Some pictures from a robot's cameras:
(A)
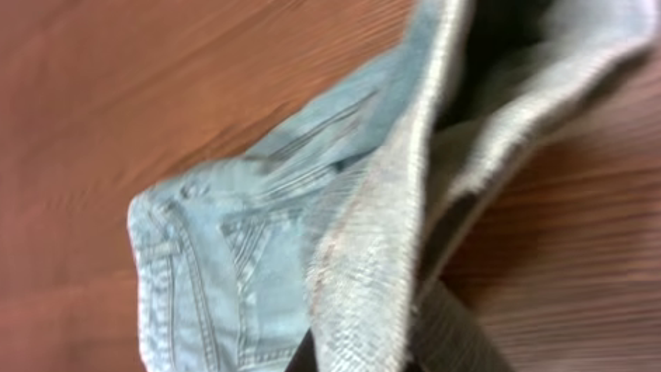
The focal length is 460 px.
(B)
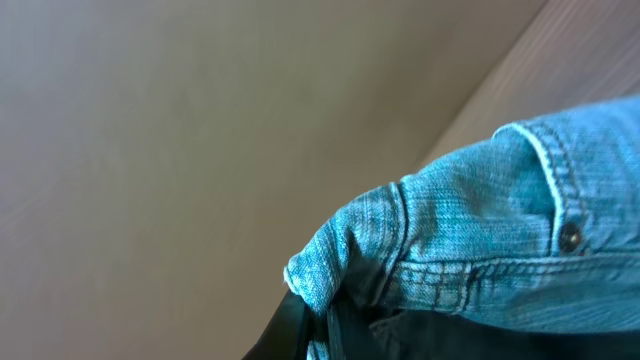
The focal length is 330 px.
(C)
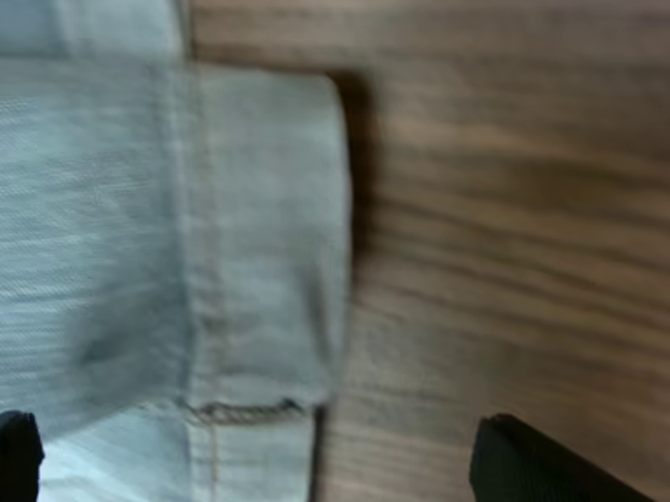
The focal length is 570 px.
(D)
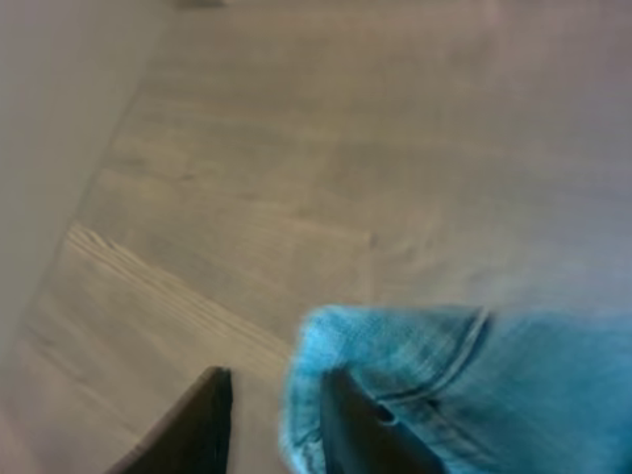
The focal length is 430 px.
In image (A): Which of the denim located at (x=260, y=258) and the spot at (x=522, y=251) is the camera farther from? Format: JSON {"value": "denim located at (x=260, y=258)"}
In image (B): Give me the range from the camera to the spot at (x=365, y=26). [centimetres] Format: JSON {"value_cm": 40.6}
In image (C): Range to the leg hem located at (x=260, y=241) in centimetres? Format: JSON {"value_cm": 15.2}
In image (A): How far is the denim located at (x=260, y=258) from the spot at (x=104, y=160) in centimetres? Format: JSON {"value_cm": 29.1}
